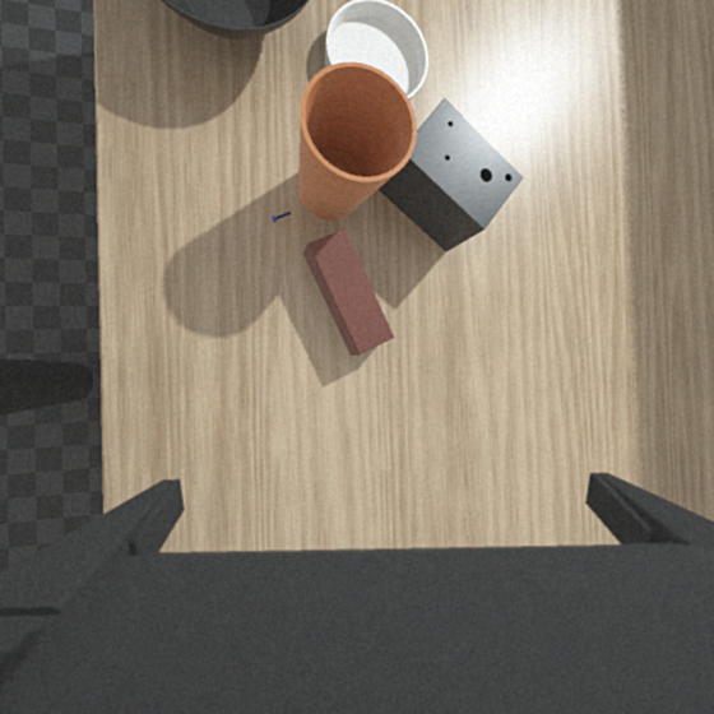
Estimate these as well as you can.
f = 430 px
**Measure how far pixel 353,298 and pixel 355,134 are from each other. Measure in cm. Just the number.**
13.1

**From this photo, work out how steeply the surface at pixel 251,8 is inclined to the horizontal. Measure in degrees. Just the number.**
0

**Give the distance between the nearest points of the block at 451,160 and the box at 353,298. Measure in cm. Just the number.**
6.3

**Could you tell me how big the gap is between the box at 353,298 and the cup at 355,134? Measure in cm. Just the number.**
1.4

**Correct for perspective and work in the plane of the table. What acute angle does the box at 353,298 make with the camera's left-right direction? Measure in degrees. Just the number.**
64

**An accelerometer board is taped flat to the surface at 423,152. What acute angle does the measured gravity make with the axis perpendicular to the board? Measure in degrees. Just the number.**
0

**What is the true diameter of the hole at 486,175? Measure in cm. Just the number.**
1.2

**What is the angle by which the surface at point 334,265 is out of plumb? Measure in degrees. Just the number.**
90

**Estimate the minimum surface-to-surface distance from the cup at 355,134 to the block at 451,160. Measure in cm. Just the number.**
0.9

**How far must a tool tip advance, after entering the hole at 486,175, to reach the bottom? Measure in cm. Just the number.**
1.2

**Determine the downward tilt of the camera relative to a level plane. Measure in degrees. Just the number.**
75

